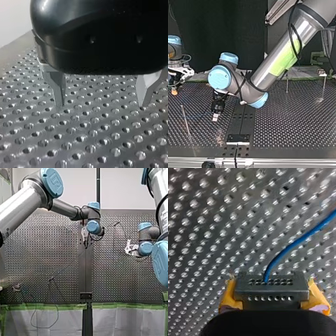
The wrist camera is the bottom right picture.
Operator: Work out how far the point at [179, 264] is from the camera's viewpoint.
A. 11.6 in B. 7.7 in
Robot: A
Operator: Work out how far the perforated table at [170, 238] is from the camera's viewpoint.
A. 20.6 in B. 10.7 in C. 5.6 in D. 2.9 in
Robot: B
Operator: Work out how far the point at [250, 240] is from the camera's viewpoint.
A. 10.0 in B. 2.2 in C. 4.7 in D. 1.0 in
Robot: A
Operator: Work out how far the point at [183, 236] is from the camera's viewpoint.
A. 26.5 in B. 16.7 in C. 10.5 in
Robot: C
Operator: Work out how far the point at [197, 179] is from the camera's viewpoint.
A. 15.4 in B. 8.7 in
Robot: B
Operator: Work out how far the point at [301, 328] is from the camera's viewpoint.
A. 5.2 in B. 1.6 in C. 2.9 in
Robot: C
